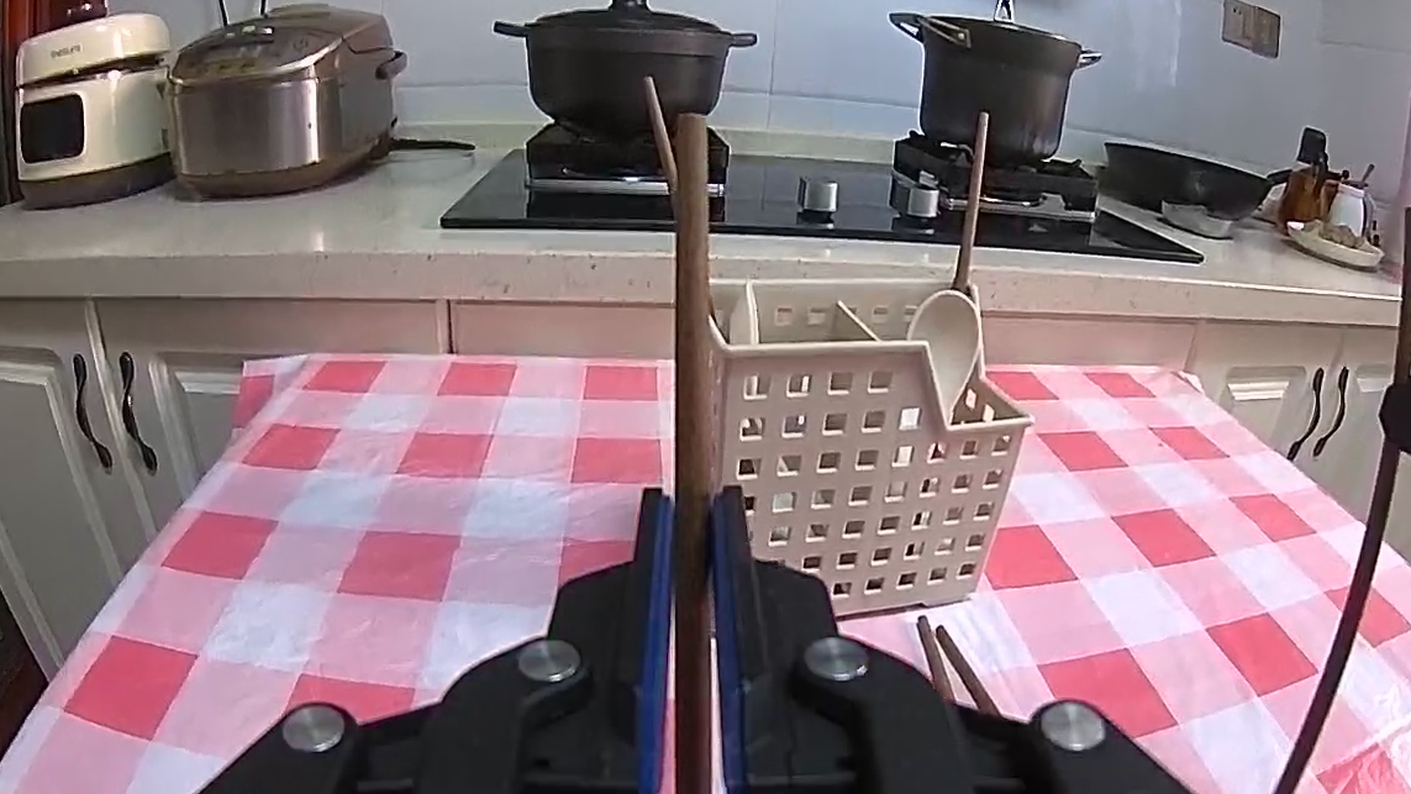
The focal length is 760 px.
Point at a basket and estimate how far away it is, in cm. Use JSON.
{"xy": [857, 474], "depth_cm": 30.9}
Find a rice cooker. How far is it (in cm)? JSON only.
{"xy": [89, 79], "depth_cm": 68.8}
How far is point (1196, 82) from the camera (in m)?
1.170
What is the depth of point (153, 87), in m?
0.778
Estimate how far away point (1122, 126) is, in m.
1.196
